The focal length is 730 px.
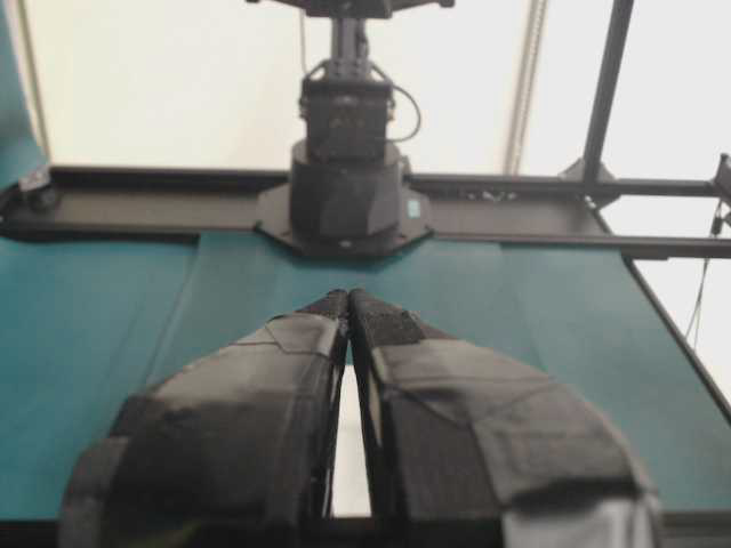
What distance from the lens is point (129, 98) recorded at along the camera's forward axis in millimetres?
1310

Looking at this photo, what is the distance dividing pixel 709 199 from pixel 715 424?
0.92 metres

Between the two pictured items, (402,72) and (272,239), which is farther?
(402,72)

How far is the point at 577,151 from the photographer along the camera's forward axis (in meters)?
1.33

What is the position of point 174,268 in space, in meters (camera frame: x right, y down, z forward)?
(-0.177, -0.001, 0.725)

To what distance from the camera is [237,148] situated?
4.394ft

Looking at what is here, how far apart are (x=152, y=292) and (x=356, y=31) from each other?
0.33 metres

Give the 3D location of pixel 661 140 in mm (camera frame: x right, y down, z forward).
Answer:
(551, -229, 1288)

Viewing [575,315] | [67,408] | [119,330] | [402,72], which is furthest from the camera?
[402,72]

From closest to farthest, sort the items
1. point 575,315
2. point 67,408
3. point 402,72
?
point 67,408
point 575,315
point 402,72

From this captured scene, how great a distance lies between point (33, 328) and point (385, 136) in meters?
0.39

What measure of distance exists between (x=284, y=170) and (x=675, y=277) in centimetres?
48.5

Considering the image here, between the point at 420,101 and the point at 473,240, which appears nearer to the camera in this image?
the point at 473,240

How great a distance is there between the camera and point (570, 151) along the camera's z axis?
133.4cm

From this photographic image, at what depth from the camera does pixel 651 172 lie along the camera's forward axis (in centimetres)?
131.4

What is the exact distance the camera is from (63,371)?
0.10m

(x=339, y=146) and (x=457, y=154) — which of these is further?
(x=457, y=154)

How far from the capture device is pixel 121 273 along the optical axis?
28.18 inches

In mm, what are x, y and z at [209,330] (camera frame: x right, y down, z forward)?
(-122, 52, 625)

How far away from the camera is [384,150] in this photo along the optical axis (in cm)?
76.3

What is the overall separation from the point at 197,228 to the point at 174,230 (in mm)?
24

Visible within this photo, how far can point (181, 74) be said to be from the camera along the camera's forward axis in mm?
1284

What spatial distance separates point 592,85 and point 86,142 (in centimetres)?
92.4
